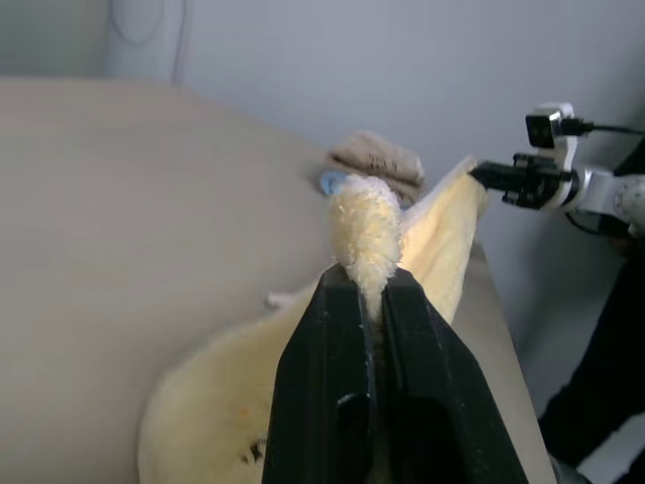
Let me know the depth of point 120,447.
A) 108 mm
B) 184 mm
B
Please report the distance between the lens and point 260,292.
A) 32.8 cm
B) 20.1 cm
A
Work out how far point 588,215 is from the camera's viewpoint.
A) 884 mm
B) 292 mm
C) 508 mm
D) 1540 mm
C
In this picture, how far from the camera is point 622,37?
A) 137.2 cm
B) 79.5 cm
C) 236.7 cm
B
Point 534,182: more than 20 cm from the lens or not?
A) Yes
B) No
A
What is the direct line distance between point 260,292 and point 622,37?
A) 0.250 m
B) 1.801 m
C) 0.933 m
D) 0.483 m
C
